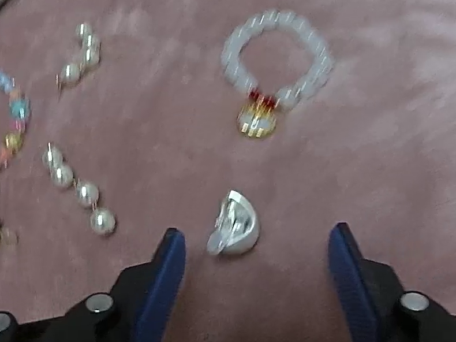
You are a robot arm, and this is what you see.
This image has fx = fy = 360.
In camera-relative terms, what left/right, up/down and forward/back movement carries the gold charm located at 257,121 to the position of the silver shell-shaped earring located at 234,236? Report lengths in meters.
left 0.009 m, down 0.048 m, back 0.028 m
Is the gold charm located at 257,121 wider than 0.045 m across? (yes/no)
no
